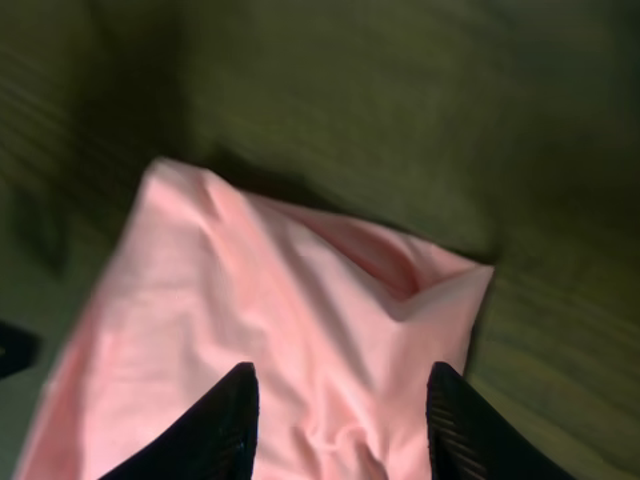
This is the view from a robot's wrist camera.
- Depth-wise, which is further back, the surface at x=222, y=415 or the surface at x=126, y=162? Use a full sentence.
- In terms of distance to the camera, between the surface at x=222, y=415 and the surface at x=126, y=162 the larger belongs to the surface at x=126, y=162.
- Range to the surface at x=504, y=112? Use a full sentence.
- From the viewpoint of this photo, the surface at x=504, y=112 is 23.5cm away.
- Could you estimate how far the surface at x=620, y=314 is from the camera? Tell me briefly.
- The scene depth at the surface at x=620, y=314 is 20.9cm.
- I want to know how far the surface at x=14, y=187 is from the camera. Tell me briefly.
- The surface at x=14, y=187 lies at roughly 30.5cm from the camera.
